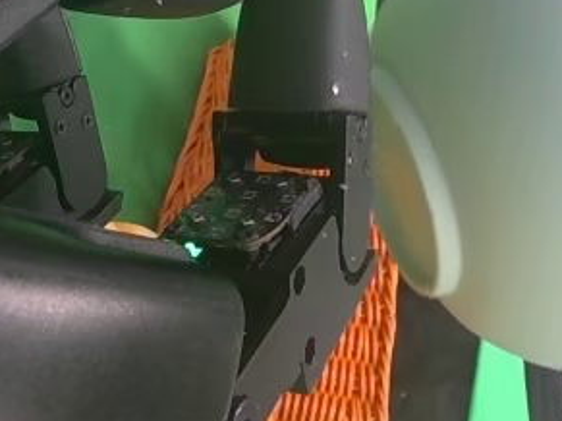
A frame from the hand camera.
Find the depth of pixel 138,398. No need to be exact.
0.09 meters or so.
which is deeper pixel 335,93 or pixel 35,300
Probably pixel 335,93.
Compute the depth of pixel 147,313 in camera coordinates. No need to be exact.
Roughly 0.09 meters from the viewpoint.
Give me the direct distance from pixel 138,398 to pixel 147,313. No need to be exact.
About 0.01 meters apart.
